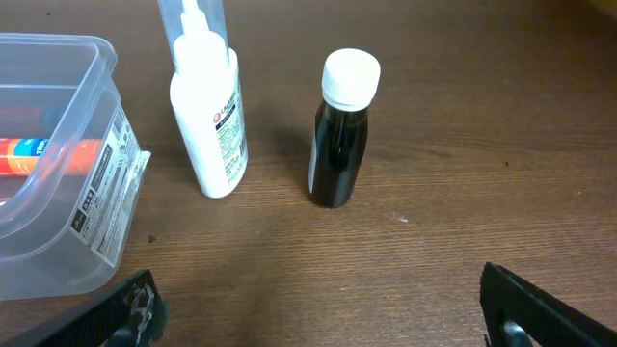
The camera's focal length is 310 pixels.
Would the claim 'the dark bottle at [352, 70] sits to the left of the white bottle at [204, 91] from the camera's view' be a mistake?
yes
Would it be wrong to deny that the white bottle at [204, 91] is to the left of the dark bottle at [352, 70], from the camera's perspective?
yes
